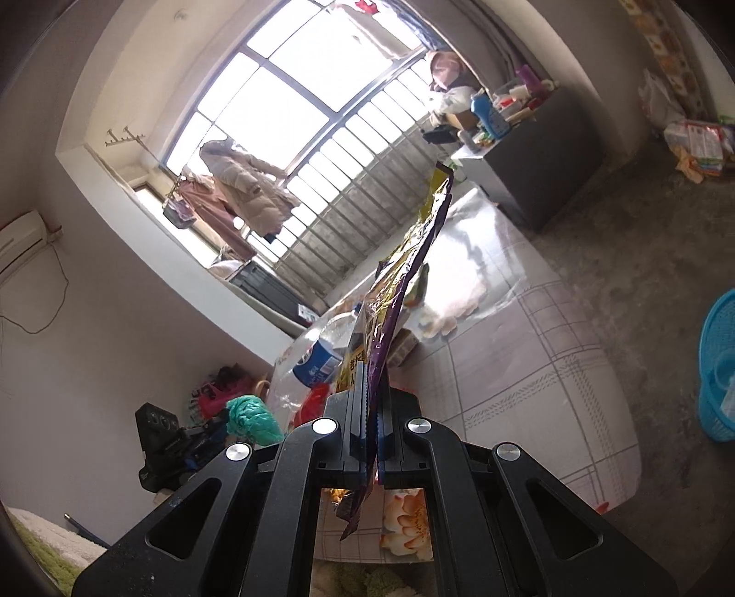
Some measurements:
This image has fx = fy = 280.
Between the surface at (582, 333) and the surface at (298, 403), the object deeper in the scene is the surface at (298, 403).
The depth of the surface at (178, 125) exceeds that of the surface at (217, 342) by 0.446m.
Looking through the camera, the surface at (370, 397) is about 0.092m away.
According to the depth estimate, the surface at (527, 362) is 0.225m from the camera.
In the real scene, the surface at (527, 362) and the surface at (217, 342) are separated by 1.472m, point to point.
